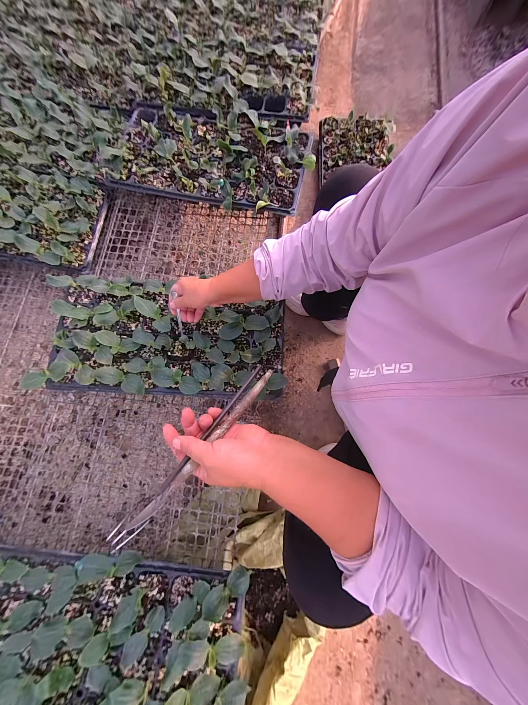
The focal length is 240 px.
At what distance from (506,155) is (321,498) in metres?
0.27

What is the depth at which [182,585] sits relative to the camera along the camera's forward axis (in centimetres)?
40.7

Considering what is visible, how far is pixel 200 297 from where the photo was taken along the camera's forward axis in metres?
0.41

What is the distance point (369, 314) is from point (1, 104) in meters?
1.12

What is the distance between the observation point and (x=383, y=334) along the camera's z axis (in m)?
0.22

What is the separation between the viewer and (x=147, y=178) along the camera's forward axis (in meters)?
0.61

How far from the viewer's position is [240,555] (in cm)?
50.4

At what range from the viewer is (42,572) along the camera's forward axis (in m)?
0.41

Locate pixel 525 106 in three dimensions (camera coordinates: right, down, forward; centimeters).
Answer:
(12.8, -12.0, 11.5)

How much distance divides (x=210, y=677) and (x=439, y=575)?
17.45 inches

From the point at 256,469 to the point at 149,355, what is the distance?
1.252ft

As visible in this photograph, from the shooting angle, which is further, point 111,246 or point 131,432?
point 111,246

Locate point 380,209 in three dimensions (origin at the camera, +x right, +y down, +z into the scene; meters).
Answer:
(0.108, -0.133, 0.219)

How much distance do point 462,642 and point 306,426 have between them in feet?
1.75

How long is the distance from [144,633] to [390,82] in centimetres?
193.9

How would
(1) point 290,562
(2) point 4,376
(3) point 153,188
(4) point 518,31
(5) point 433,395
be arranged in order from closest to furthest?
1. (5) point 433,395
2. (1) point 290,562
3. (3) point 153,188
4. (2) point 4,376
5. (4) point 518,31

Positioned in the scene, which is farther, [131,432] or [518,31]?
[518,31]

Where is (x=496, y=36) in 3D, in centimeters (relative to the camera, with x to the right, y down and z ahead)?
(104.8, -142.2, 106.3)

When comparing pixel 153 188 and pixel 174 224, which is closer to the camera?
pixel 153 188

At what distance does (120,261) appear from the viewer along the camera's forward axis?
86.9cm

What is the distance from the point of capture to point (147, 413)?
740 mm

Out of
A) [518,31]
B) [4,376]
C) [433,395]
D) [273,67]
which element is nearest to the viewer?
[433,395]

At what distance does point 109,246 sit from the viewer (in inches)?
35.95
